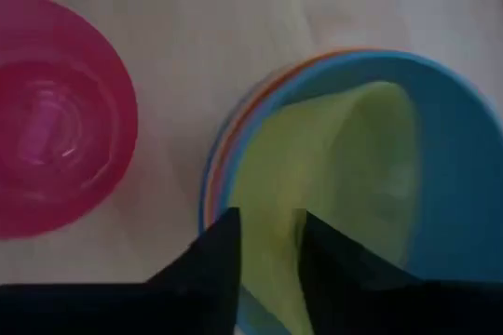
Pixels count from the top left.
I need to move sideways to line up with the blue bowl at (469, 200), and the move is 0.120 meters to the right.
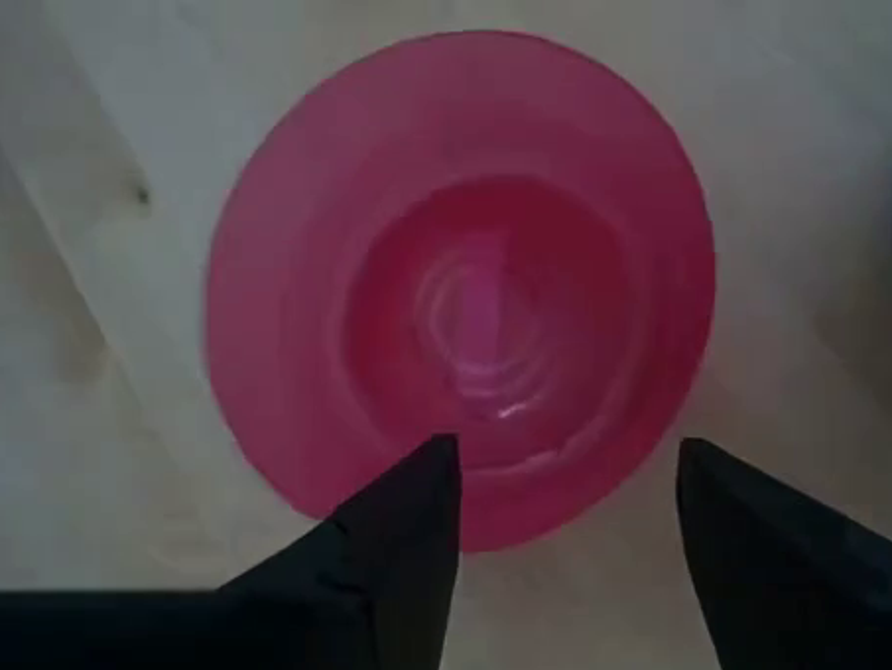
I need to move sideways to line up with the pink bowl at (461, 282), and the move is 0.020 meters to the left.
